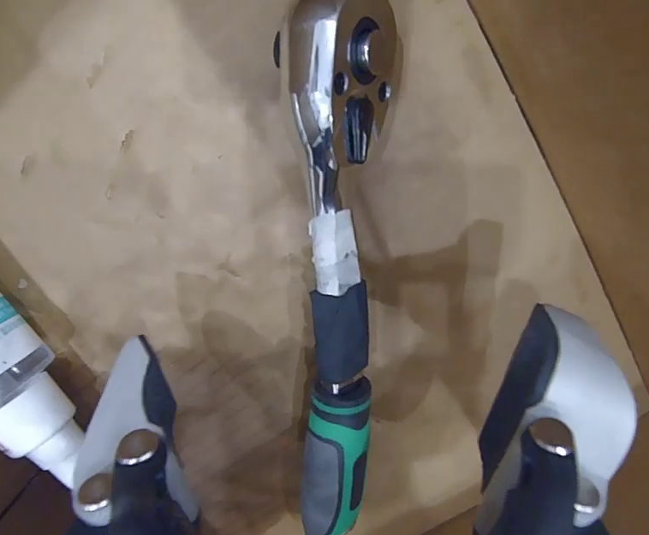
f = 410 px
Q: Answer this for the image: the point at <38, 385> closer to the camera than the point at <43, 482>? Reply YES or NO.
A: YES
Q: Find the depth of the point at <473, 512>. Use a full sentence.
A: In this image, the depth of the point at <473, 512> is roughly 0.185 m.
Q: Is the point at <253, 359> further back in the scene than the ratchet wrench at <337, 277>? Reply YES or NO.
A: YES
Q: From where this photo was taken, how far away is the point at <76, 133>? Use a full sentence.
A: The distance between the camera and the point at <76, 133> comes out to 0.140 m.
Q: i need the depth for the point at <568, 166>
Use a full sentence.
A: The distance between the camera and the point at <568, 166> comes out to 0.128 m.
Q: How far is the point at <74, 311> from where the picture was taken? Use a full sentence.
A: The z-distance from the camera to the point at <74, 311> is 0.159 m.
